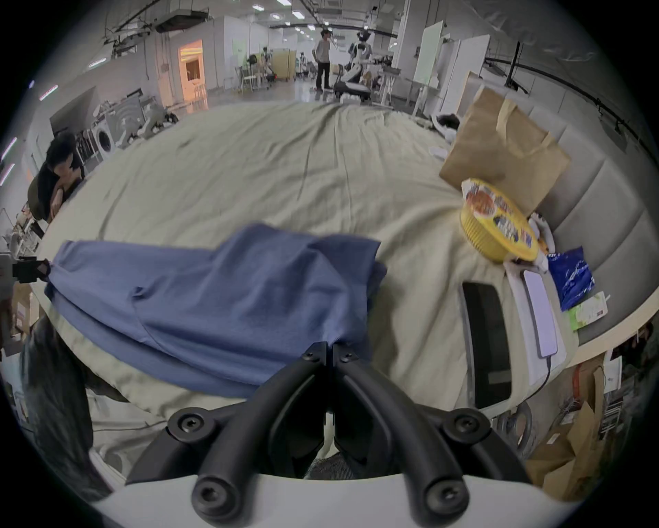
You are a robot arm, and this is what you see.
distance camera pixel (366, 125)
(in cm)
=> 52.9 cm
distance camera pixel (374, 330)
(in cm)
=> 18.4 cm
distance camera pixel (366, 408)
(in cm)
=> 6.1 cm
distance camera pixel (409, 360)
(in cm)
=> 16.7 cm
distance camera pixel (430, 183)
(in cm)
=> 35.5 cm
distance camera pixel (381, 187)
(in cm)
=> 32.0 cm
Pixel (366, 408) from pixel (409, 360), distance (cm)?
=> 13.0 cm
From the viewpoint of this shot, is pixel (244, 337) under 6 cm away? True or false?
=> False
